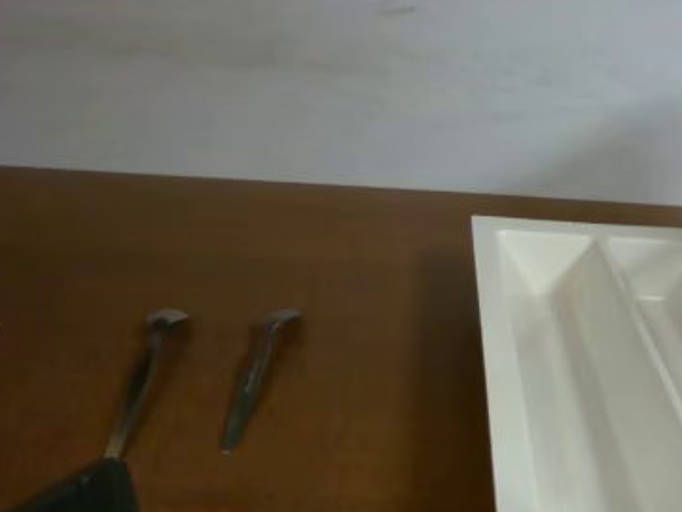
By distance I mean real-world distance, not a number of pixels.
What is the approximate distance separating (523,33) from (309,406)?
15.32 inches

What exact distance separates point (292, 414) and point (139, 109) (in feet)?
1.287

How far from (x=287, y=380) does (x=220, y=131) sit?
0.326 m

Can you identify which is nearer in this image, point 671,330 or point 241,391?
point 241,391

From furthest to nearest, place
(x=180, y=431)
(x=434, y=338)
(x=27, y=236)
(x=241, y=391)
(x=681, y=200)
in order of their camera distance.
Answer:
(x=681, y=200), (x=27, y=236), (x=434, y=338), (x=241, y=391), (x=180, y=431)

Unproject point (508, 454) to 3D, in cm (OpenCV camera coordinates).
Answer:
(7.1, 8.4, 25.2)

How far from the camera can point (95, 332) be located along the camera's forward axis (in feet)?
1.390

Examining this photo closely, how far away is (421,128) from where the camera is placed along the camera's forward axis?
597mm

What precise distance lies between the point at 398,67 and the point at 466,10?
0.079 m

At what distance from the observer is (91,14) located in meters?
0.593

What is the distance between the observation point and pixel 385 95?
1.929ft

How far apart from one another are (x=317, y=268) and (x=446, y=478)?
0.224m

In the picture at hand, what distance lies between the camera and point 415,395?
362 millimetres

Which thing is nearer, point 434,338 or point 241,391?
point 241,391

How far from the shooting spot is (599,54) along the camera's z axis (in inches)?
21.27

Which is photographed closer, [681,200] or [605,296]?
[605,296]

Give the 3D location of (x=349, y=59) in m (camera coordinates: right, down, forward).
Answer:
(0.010, -0.181, 0.577)

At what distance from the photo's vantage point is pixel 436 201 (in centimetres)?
59.9

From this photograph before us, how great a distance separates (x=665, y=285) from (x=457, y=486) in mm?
247

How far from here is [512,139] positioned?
0.589m

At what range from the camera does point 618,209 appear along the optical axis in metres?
0.583

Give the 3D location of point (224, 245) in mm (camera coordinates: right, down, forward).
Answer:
(-93, -8, 525)

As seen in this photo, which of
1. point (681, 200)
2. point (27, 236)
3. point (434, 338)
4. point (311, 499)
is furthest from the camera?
point (681, 200)
